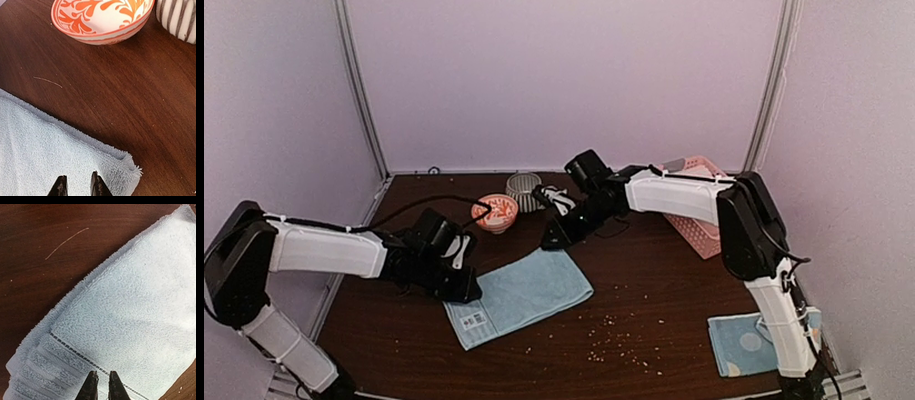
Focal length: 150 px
Moving straight along its axis, the tool tip reaches the level of the towel at 44,151 after 0.064 m.
The left/right gap between the gripper fingers and the towel at 44,151 measures 0.040 m to the left.
